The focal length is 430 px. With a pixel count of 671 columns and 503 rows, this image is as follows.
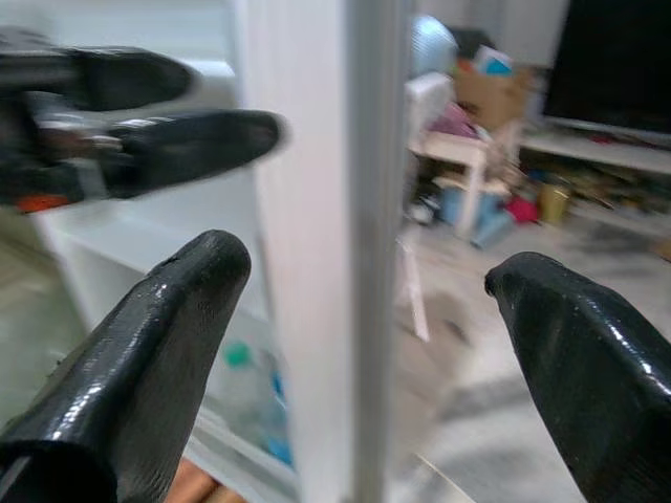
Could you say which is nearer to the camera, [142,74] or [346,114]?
[142,74]

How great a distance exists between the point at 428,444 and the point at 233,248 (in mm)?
950

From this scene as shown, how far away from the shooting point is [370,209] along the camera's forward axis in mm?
335

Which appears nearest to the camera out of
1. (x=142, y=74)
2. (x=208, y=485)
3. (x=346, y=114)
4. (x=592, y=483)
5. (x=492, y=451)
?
(x=592, y=483)

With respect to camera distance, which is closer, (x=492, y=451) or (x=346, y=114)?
(x=346, y=114)

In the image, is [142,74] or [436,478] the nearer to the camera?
[142,74]

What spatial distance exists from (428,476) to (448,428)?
4.87 inches

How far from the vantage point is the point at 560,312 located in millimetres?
76

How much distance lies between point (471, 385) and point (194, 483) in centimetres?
67.1

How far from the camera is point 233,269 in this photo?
0.10 meters

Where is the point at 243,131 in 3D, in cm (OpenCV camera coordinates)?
(-3.7, -4.7, 17.4)

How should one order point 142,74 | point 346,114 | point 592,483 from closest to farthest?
point 592,483, point 142,74, point 346,114

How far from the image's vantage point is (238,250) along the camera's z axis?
4.67 inches

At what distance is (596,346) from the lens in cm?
6.7

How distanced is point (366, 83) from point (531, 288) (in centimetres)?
24.0

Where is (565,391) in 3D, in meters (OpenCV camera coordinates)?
(0.041, 0.026, 0.076)

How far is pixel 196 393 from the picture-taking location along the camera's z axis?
0.243ft

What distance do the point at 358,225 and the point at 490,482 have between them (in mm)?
778

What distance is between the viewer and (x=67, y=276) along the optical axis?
0.59 meters

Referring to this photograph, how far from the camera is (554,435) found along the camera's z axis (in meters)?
0.09

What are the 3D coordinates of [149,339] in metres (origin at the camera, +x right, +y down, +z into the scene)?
(-0.027, 0.013, 0.061)

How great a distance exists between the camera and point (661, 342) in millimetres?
64

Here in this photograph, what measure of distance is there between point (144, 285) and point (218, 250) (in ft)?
0.09
